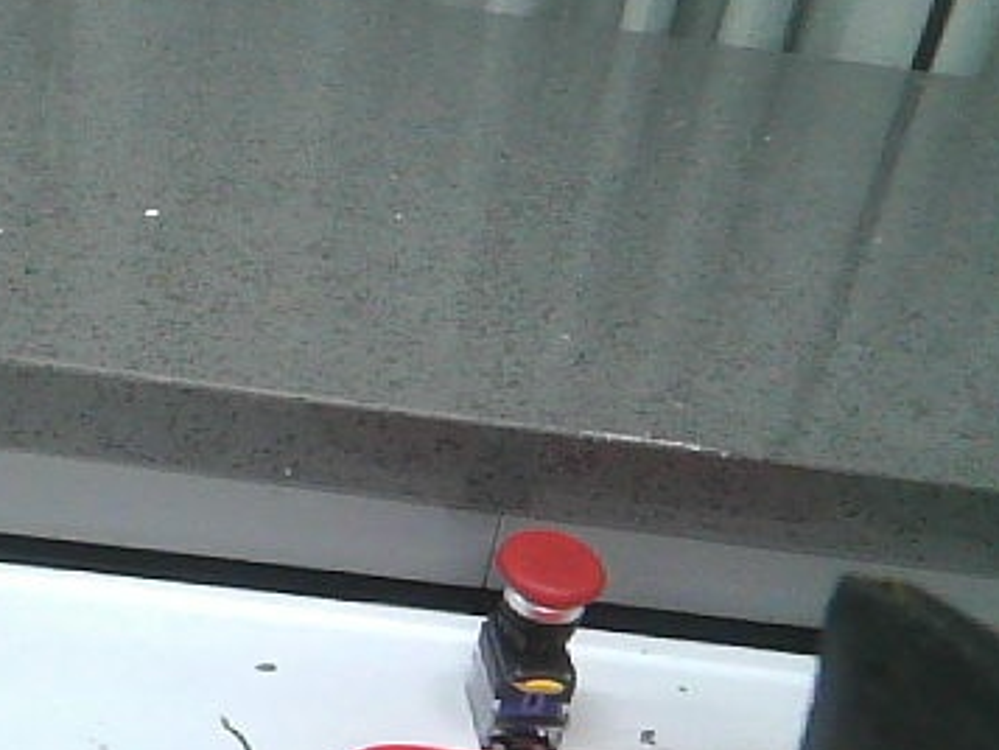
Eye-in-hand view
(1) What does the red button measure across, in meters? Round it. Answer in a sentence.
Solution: The true width of the red button is 0.04 m.
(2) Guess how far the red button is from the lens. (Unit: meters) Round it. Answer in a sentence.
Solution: The picture puts the red button at a depth of 0.48 m.
